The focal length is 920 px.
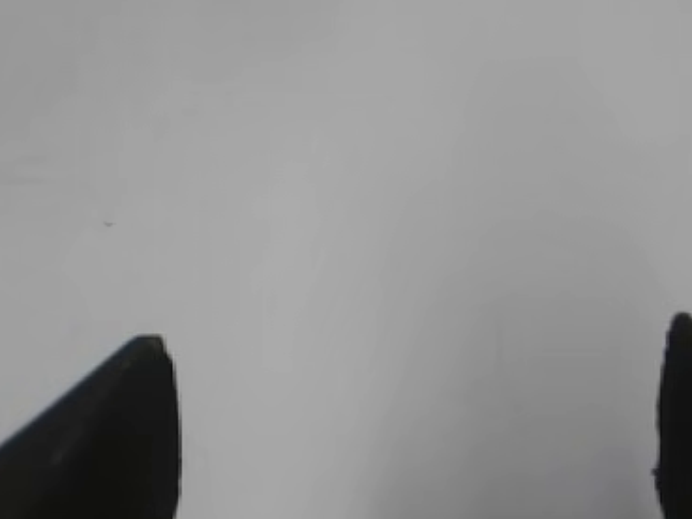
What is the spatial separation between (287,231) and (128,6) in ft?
0.546

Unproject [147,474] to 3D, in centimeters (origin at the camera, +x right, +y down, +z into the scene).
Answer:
(-2.3, 2.5, 11.3)

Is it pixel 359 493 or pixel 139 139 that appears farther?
pixel 139 139

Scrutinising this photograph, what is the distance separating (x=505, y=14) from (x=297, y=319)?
19.2 centimetres

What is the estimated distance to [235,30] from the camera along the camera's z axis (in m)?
0.460

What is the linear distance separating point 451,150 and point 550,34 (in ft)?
0.285

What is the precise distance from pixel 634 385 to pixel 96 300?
0.711 feet

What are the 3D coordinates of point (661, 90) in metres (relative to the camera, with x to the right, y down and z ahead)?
(0.147, -0.078, 0.415)

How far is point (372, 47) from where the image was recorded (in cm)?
44.6

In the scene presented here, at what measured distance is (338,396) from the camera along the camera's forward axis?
356mm

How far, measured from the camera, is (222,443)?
1.156 feet

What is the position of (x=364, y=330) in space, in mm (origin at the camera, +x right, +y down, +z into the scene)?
(8, 28, 369)

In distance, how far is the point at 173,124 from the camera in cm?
43.3

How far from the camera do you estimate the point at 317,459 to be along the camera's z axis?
0.345 meters

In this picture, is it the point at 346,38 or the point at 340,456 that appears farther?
the point at 346,38

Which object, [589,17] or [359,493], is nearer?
[359,493]

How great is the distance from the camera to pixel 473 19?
0.449m

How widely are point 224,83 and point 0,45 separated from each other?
0.117 m

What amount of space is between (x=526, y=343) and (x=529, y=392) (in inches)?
0.79

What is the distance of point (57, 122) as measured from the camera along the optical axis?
17.30 inches

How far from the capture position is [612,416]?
0.340 meters
